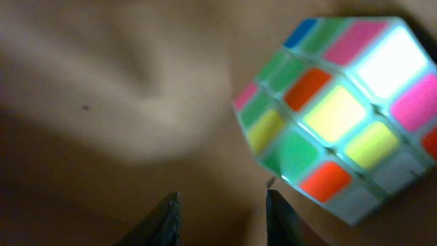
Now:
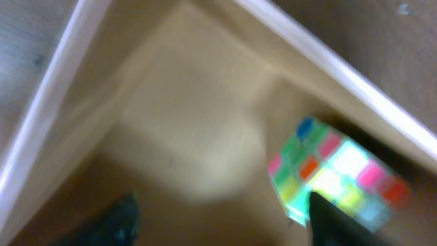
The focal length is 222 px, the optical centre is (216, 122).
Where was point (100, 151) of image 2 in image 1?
out of view
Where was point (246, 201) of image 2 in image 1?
[205, 161]
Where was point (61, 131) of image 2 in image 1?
out of view
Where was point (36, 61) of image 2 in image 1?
out of view
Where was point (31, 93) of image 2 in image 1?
out of view
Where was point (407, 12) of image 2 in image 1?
out of view
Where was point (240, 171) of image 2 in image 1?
[195, 120]
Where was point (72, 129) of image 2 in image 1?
out of view
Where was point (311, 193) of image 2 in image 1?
on the gripper
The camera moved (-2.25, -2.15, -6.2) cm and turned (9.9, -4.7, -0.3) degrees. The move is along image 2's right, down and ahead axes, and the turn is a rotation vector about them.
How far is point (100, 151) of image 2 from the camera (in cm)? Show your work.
In image 1: out of view, so can't triangulate
Depth by eye: about 18.8 cm
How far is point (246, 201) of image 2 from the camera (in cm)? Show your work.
In image 1: (205, 161)
Lens distortion: small
Without the rotation = (205, 161) rotated by (-9.9, 4.7, 0.3) degrees = (223, 202)
Parallax in x = 223 - 246 = -23 px
Pixels from centre = 223 - 216 = 7 px
Depth = (focal length * move right - pixels from centre * move ahead) / parallax = (222 * (-2.25) - 7 * (-6.2)) / (-23) = (-499.5 - (-43.4)) / (-23) = -456.1 / (-23) = 19.8 cm
